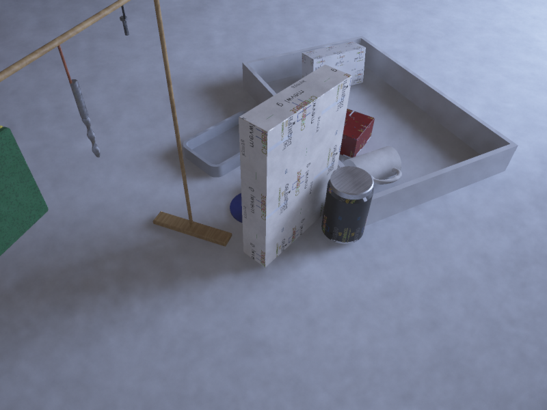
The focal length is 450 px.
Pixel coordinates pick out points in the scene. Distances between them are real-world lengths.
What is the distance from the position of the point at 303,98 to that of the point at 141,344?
1.534ft

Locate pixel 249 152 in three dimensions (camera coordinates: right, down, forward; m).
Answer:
(-0.036, -0.079, 0.675)

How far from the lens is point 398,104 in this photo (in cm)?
123.8

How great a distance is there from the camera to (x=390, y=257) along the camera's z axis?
0.864 meters

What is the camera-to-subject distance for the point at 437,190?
966mm

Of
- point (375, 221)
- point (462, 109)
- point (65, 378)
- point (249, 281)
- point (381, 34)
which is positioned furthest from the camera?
point (381, 34)

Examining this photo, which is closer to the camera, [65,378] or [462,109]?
[65,378]

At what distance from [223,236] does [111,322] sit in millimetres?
252

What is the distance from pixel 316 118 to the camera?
714 mm

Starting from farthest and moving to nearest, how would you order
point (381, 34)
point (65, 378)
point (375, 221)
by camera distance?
point (381, 34) > point (375, 221) > point (65, 378)

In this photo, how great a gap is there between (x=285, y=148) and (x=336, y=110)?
5.33 inches

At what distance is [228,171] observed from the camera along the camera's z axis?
3.356ft

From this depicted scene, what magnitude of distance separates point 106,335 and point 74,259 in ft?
0.601

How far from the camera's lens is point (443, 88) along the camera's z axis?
1.311m

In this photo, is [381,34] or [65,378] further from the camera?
[381,34]

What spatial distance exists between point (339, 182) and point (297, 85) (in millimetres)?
195

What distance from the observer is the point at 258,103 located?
122.9cm

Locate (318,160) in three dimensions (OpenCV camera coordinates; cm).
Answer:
(8.0, -7.8, 79.7)

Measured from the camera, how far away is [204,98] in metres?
1.243

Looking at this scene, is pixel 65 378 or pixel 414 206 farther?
pixel 414 206

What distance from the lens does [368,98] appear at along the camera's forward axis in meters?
1.257

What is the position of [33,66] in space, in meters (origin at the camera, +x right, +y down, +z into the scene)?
(-0.715, -0.413, 1.345)

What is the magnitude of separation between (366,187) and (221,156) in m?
0.399
